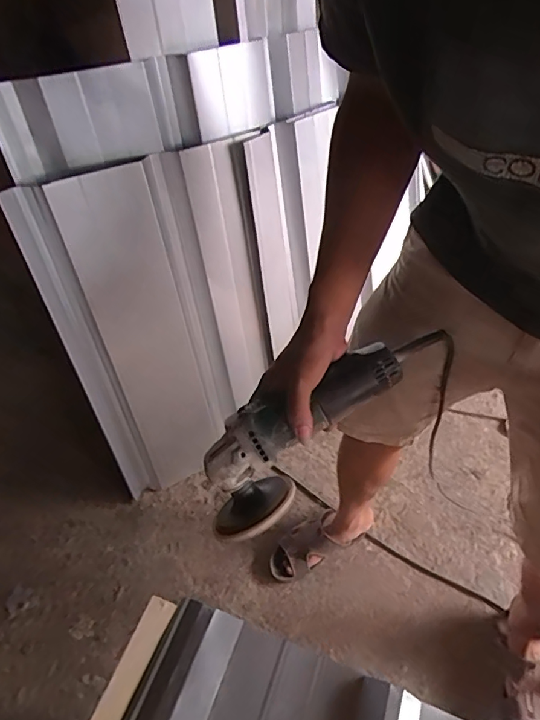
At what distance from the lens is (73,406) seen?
157.8 centimetres

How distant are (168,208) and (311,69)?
471 millimetres

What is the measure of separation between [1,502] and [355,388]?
4.622 ft

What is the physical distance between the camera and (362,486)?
0.976 metres

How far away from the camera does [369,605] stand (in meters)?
1.127

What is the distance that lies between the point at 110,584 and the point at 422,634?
2.403 feet

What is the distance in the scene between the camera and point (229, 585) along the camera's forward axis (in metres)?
1.145

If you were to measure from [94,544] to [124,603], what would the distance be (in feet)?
0.589

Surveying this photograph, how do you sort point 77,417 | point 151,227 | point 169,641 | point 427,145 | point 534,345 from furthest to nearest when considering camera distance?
point 77,417, point 151,227, point 169,641, point 534,345, point 427,145

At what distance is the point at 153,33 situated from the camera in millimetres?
812

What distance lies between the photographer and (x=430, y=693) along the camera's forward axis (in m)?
1.007

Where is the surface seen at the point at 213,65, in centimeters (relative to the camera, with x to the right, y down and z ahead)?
(-10.4, -54.0, 87.6)

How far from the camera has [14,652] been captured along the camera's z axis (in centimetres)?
107.6

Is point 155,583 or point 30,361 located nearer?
point 155,583

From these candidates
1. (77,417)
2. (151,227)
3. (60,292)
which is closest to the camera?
(60,292)

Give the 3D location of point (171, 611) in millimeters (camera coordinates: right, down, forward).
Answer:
(-139, 355, 674)

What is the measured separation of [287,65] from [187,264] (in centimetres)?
47.0

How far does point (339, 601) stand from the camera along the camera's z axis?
1.137 meters

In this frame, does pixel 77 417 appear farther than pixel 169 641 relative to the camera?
Yes

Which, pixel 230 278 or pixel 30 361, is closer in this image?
pixel 230 278

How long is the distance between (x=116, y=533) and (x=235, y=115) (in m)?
1.027

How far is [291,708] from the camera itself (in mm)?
616

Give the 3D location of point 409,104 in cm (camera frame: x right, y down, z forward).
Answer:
(9.3, -17.0, 31.8)
